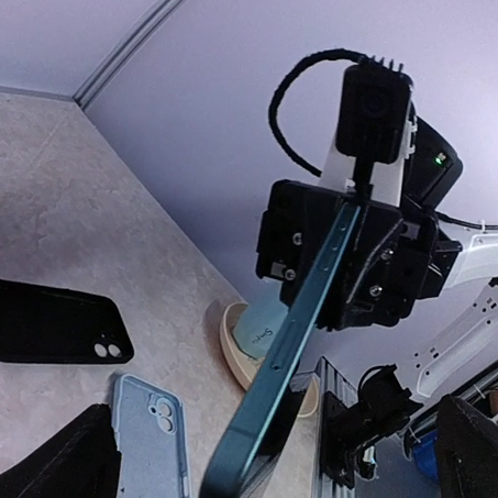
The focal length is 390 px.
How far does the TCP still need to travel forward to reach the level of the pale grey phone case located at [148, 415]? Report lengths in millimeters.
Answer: 154 millimeters
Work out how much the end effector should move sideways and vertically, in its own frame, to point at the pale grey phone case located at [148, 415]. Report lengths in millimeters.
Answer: left 113 millimeters, down 204 millimeters
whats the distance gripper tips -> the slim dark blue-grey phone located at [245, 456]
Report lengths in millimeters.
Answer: 29 millimeters
